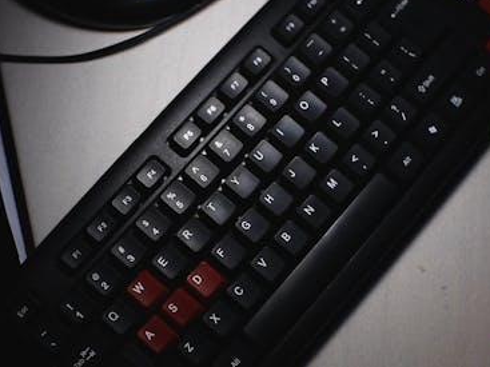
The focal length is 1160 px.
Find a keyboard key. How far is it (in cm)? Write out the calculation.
Position in the image: (322, 262)
Opposite edges: (255, 340), (390, 183)
Apparent span = √((390 - 255)² + (340 - 183)²) = 207 px
Actual span ≈ 10.6 cm
Distance = focal length × actual span / apparent span = 1160 × 10.6 / 207 = 59.4 cm
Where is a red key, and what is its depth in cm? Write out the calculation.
Position in the image: (147, 290)
Opposite edges: (131, 282), (163, 296)
Apparent span = √((163 - 131)² + (296 - 282)²) = 35 px
Actual span ≈ 1.8 cm
Distance = focal length × actual span / apparent span = 1160 × 1.8 / 35 = 59.7 cm
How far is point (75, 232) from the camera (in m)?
0.591
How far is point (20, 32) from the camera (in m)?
0.648
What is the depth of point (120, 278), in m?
0.583
